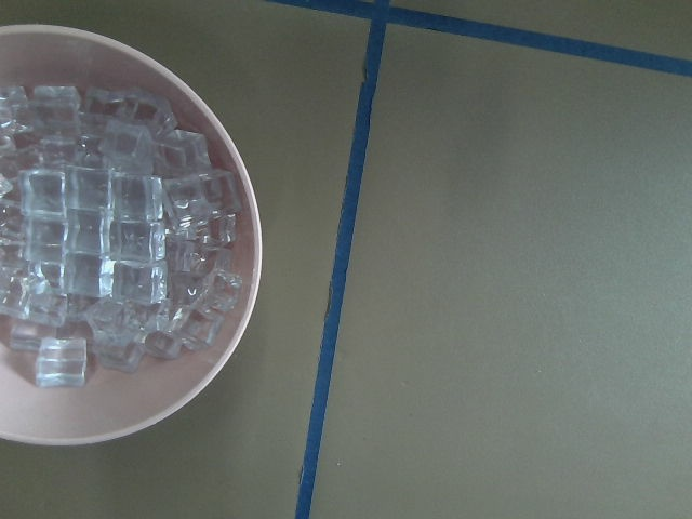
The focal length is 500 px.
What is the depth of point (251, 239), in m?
0.251
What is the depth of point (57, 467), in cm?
34.8
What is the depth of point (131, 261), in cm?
27.8
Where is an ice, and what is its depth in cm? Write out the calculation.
Pixel: (61, 361)
Edges: (61, 340), (61, 385)
Size in pixels = 385 - 340 = 45 px
True size ~ 2.6 cm
Depth = focal length * true size / size in pixels = 500 * 2.6 / 45 = 28.9 cm
